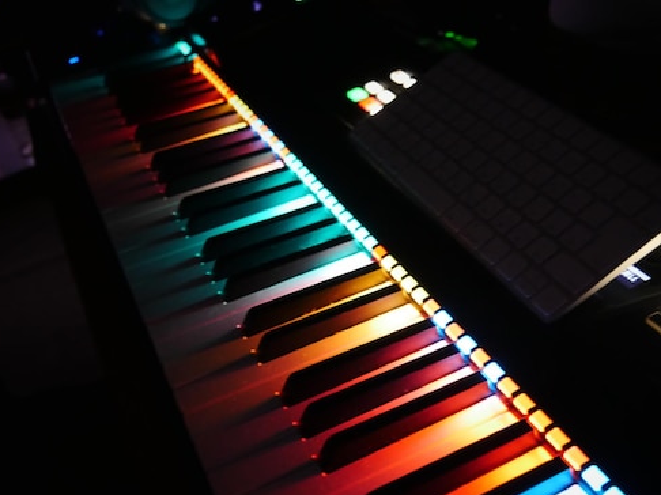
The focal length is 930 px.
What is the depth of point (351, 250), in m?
0.613
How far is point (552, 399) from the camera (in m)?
0.460
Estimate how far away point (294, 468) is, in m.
0.486
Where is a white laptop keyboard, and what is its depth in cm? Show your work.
Position in the image: (525, 182)
Endpoints: (378, 112), (656, 248)
Span in the image = sqrt((656 - 378)**2 + (248 - 112)**2) = 309 px
Real span ~ 17.6 cm
Distance from the camera = focal length * real span / span in the image = 930 * 17.6 / 309 = 53.0 cm
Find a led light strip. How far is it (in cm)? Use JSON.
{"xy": [475, 354], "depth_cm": 50.5}
